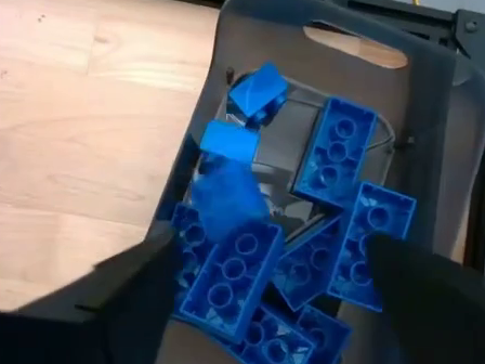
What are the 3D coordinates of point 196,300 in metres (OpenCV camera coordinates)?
(-0.023, 0.059, 0.175)

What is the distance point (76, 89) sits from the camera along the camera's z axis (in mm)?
234

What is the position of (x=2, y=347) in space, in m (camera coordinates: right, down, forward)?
(-0.025, 0.017, 0.036)

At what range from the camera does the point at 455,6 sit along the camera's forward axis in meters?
0.254

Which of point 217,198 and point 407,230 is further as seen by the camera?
point 407,230

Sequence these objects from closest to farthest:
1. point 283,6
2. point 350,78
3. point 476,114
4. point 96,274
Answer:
point 96,274, point 283,6, point 476,114, point 350,78

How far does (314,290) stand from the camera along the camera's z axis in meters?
0.196

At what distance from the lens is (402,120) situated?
0.233 metres

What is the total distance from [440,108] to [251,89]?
118 mm

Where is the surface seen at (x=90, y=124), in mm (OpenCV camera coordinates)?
(-102, -39, 233)

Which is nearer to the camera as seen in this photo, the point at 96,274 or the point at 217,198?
the point at 96,274

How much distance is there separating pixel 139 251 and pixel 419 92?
0.670 feet

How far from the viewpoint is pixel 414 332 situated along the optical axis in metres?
0.081

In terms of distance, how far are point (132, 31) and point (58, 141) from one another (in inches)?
3.54

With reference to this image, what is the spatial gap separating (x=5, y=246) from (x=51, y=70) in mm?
119

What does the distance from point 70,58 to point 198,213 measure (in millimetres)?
146

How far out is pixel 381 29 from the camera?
174mm

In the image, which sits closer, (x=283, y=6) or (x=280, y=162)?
(x=283, y=6)

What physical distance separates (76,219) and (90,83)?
0.091 meters

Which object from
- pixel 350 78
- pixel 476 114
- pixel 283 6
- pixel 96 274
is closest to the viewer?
pixel 96 274

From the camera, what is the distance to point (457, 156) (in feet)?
0.657

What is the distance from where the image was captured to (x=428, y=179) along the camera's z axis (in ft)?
0.695

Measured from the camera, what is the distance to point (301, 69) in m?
0.223
